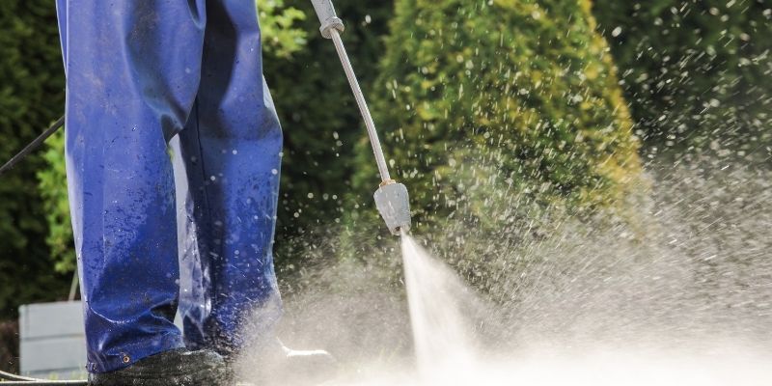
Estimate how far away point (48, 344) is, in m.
7.64
